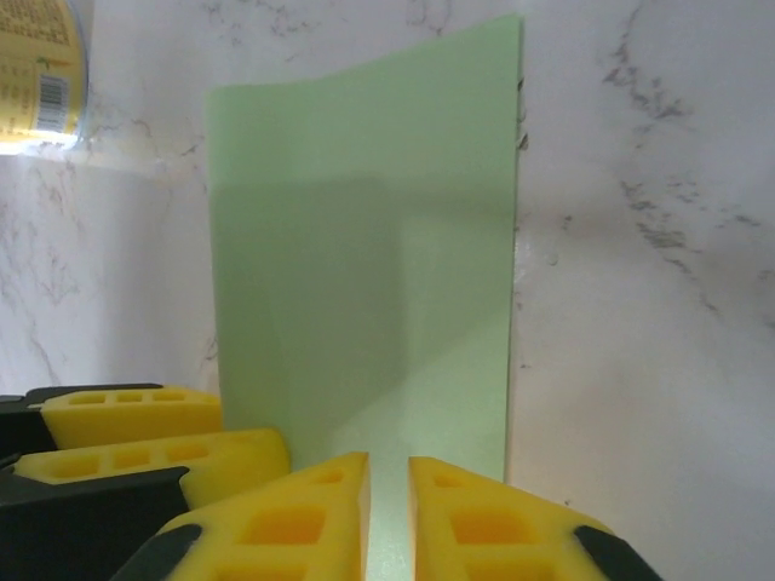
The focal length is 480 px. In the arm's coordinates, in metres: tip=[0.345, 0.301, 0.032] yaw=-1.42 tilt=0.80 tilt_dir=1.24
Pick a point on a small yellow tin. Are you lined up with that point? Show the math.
Small yellow tin: at (41, 39)
Going straight down, the gripper lands at: (443, 451)
Offset right in the image ≈ -0.204 m
Offset up in the image ≈ 0.138 m
Image right, in the arm's axes = (cos(yaw), sin(yaw)) = (cos(-1.42), sin(-1.42)) = (0.150, -0.989)
Image up, in the arm's axes = (-sin(yaw), cos(yaw)) = (0.989, 0.150)
Move = offset right · image right + offset up · image up = -0.204 · (0.150, -0.989) + 0.138 · (0.989, 0.150) = (0.106, 0.222) m
Goal = tip + move = (0.345, 0.301) + (0.106, 0.222) = (0.451, 0.523) m
Length of the move = √(0.106² + 0.222²) = 0.246 m
Lined up (within 0.02 m)? 0.246 ≥ 0.02, so no
